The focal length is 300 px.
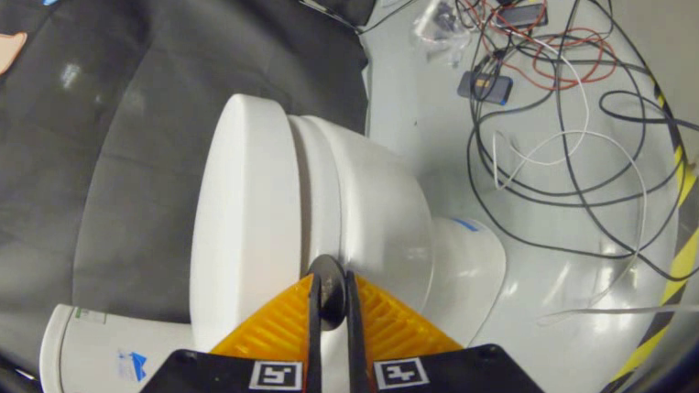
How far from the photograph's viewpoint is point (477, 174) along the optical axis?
1.650 feet

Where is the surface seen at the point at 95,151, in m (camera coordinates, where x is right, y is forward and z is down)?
(-0.612, 0.526, -0.104)

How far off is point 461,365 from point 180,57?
92.4cm

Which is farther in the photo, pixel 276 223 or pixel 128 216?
pixel 128 216

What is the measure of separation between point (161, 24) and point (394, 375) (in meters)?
0.997

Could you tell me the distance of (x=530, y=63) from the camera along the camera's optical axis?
41.2 cm

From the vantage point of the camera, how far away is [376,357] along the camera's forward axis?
0.085 metres

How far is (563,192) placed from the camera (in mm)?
359

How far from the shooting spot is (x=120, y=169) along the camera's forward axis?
1.877 feet

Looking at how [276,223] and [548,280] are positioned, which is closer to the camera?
[276,223]

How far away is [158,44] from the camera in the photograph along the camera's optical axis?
0.613 meters

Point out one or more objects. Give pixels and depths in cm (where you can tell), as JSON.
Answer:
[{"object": "cistern", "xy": [110, 364]}, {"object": "seat", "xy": [318, 190]}, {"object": "yellow-and-black tape strip", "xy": [682, 255]}, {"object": "glossy white floor", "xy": [567, 265], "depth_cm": 32.8}, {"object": "bowl", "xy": [383, 209]}]

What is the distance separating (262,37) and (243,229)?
90.7 centimetres

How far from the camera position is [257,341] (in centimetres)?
9.2

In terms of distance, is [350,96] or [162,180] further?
[350,96]

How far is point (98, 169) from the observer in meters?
0.533

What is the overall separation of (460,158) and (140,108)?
77.0 centimetres

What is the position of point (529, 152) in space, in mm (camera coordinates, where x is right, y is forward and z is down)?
(292, 419, -73)
